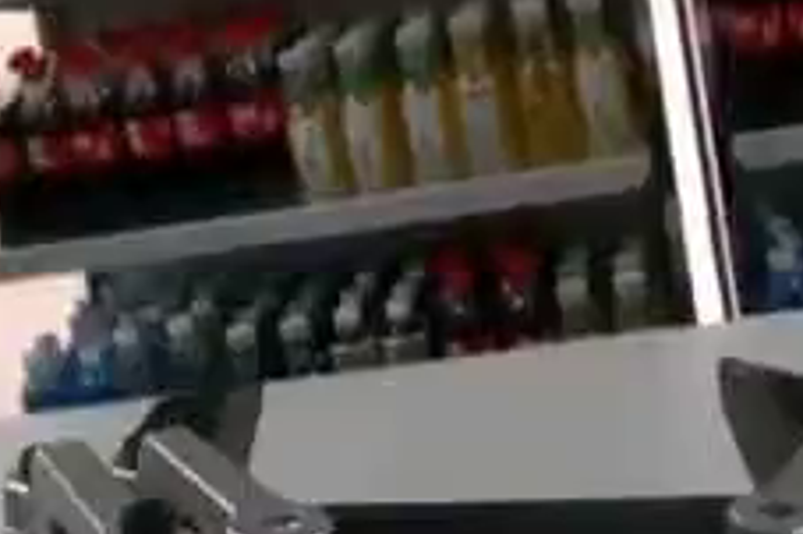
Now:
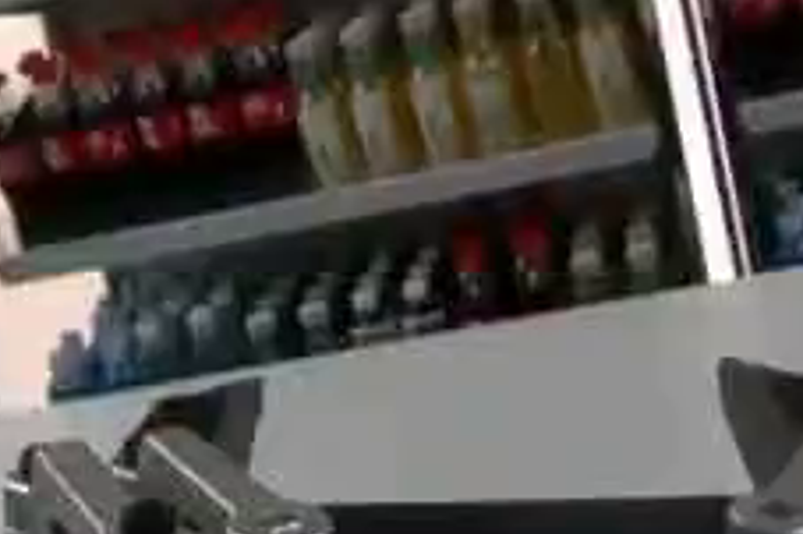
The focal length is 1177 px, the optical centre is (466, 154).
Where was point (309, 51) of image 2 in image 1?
[302, 61]
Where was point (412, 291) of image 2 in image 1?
[395, 311]
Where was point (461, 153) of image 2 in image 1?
[451, 173]
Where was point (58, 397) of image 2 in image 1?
[31, 402]
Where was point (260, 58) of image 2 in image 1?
[251, 66]
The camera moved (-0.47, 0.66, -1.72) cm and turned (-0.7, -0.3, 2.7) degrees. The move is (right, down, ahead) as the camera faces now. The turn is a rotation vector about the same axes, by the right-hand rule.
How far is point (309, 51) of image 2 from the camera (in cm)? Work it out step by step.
Match in image 1: (302, 61)
Lens distortion: small
With the camera's turn undone = (302, 61) rotated by (0.7, 0.3, -2.7) degrees = (304, 54)
Shift in x = 304 - 309 = -5 px, too small to triangulate
Depth: about 145.3 cm
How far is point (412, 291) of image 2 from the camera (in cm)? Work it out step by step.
Match in image 1: (395, 311)
Lens distortion: small
With the camera's turn undone = (395, 311) rotated by (0.7, 0.3, -2.7) degrees = (408, 299)
Shift in y = 299 - 291 = 8 px, too small to triangulate
Depth: about 147.3 cm
